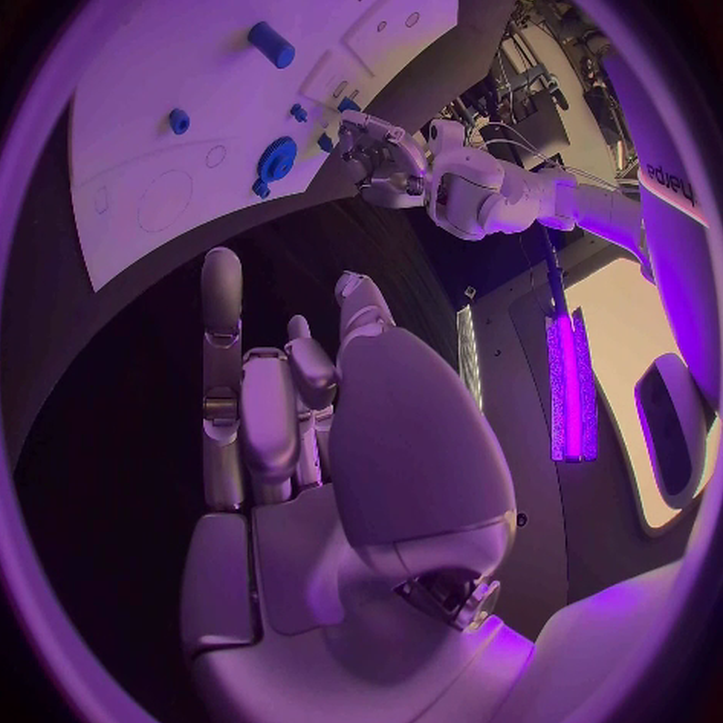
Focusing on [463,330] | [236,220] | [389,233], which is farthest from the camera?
[463,330]

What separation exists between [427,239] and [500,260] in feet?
3.17

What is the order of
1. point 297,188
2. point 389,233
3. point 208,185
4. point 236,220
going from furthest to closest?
point 389,233 → point 297,188 → point 236,220 → point 208,185

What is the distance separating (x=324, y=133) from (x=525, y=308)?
2295 millimetres

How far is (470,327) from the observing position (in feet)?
7.29

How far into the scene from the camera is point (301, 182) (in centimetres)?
34.0

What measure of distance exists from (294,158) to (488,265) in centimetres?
271.0

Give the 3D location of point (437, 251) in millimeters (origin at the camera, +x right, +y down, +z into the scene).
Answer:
(984, -1129, 2391)

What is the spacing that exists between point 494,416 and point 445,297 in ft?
5.12

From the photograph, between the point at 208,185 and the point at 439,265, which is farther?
the point at 439,265

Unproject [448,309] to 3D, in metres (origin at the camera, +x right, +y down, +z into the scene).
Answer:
(1.141, -0.543, 2.518)

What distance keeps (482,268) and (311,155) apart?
264.4cm

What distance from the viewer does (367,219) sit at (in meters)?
1.45

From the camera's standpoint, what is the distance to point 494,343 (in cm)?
179.7

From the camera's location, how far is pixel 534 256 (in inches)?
75.28

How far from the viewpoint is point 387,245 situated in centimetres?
161.1

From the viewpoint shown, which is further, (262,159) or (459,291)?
(459,291)

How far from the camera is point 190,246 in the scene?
0.725 feet

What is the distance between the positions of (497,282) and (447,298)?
0.71 m

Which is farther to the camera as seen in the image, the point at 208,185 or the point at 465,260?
the point at 465,260

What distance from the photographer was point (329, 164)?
369mm

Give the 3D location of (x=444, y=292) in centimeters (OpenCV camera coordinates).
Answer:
(111.4, -74.1, 258.3)

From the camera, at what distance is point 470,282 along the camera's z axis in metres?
2.40
